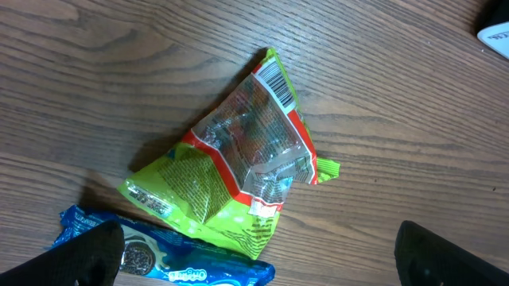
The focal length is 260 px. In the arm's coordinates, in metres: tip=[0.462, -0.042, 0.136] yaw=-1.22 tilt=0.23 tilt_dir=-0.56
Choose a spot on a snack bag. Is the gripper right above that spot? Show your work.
Snack bag: at (212, 187)
Spot straight below the gripper: (228, 144)
Error right in the image ≈ -0.014 m
Error up in the image ≈ -0.034 m
Image right, in the arm's axes = (cos(yaw), sin(yaw)) = (cos(-1.22), sin(-1.22)) = (0.344, -0.939)
Image up, in the arm's axes = (-sin(yaw), cos(yaw)) = (0.939, 0.344)
Move = error right · image right + error up · image up = -0.014 · (0.344, -0.939) + (-0.034) · (0.939, 0.344) = (-0.037, 0.001) m
New position = tip + move = (0.462, -0.042) + (-0.037, 0.001) = (0.425, -0.041) m
Distance to move = √((-0.037)² + 0.001²) = 0.037 m
Lined up (within 0.02 m)? 0.037 ≥ 0.02, so no
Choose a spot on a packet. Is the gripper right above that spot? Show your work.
Packet: at (167, 257)
Spot straight below the gripper: (228, 144)
Error right in the image ≈ -0.055 m
Error up in the image ≈ -0.100 m
Image right, in the arm's axes = (cos(yaw), sin(yaw)) = (cos(-1.22), sin(-1.22)) = (0.344, -0.939)
Image up, in the arm's axes = (-sin(yaw), cos(yaw)) = (0.939, 0.344)
Move = error right · image right + error up · image up = -0.055 · (0.344, -0.939) + (-0.100) · (0.939, 0.344) = (-0.113, 0.017) m
New position = tip + move = (0.462, -0.042) + (-0.113, 0.017) = (0.349, -0.025) m
Distance to move = √((-0.113)² + 0.017²) = 0.114 m
Lined up (within 0.02 m)? 0.114 ≥ 0.02, so no
